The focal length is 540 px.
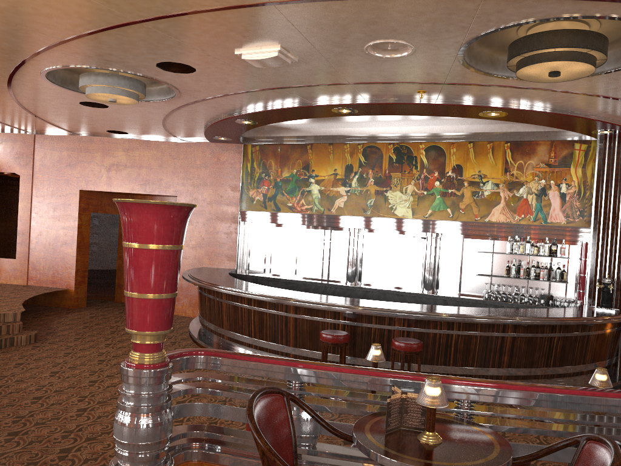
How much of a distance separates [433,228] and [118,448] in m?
7.38

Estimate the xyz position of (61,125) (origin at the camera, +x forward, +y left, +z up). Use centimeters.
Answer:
(1017, 471, 218)

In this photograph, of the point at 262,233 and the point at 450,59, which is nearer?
the point at 450,59

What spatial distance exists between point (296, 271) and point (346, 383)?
788 cm

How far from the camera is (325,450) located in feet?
8.70

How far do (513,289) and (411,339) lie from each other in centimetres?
348

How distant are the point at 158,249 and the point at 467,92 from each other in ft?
15.7

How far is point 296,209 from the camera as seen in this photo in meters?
10.3

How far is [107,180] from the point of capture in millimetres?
11039

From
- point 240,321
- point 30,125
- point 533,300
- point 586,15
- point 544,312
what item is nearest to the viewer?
point 586,15

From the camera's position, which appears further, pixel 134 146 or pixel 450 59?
pixel 134 146

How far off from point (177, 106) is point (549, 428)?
6.78 metres

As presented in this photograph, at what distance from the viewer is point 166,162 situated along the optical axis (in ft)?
36.3

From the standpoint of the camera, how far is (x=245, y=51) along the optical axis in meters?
5.14

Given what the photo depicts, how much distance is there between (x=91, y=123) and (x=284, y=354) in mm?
5761

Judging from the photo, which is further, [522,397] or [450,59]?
[450,59]

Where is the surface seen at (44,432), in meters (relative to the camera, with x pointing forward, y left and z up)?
(4.76, 2.36, -1.70)

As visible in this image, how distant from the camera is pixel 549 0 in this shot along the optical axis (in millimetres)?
3688

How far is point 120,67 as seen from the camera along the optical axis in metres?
5.98

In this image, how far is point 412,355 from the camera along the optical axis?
655 centimetres

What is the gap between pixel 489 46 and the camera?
5.22m

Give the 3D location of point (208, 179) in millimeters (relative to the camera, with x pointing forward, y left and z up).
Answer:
(10778, 2048, 1225)

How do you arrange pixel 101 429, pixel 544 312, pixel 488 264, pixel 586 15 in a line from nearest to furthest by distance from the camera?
pixel 586 15, pixel 101 429, pixel 544 312, pixel 488 264
